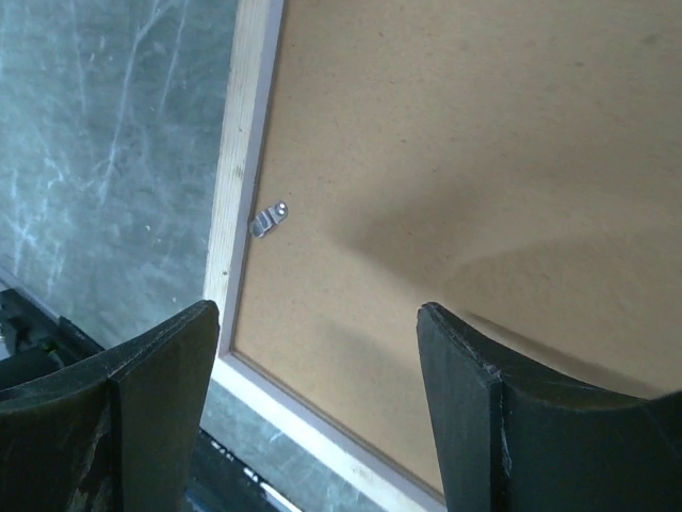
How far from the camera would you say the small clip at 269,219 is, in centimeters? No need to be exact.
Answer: 20 centimeters from the camera.
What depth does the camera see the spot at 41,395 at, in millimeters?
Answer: It's 74 millimeters away.
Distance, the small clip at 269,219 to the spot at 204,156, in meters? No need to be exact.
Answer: Somewhere around 0.06 meters.
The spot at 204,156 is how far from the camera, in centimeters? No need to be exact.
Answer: Close to 23 centimeters.
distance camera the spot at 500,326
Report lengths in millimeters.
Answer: 154 millimeters or so.
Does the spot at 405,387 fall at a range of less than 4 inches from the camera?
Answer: No.
